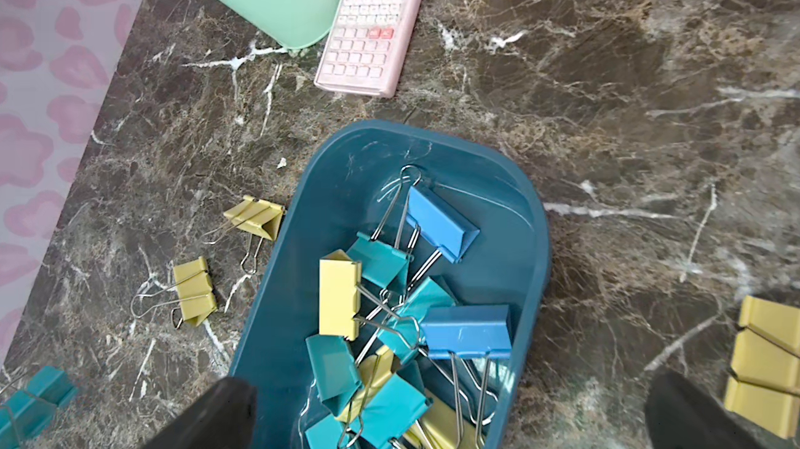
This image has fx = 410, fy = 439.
**Suppose the calculator was the goal and the gripper had been traveling to the right as the camera sees it. Has it stopped short or overshot?**
overshot

**If the calculator were pushed farther away from the gripper in the camera view, which side of the gripper would it end up on, left or right?**
left

**Which direction, right or left, in the camera's frame, would you tell someone to slide the pale yellow clip at x=192, y=281 so it sits level with the gripper side to side?**
right

**Seen from the camera, does reaching the pale yellow clip at x=192, y=281 from its right put the hand between the teal binder clip at x=335, y=373 and the pale yellow clip at x=192, y=281?**
yes

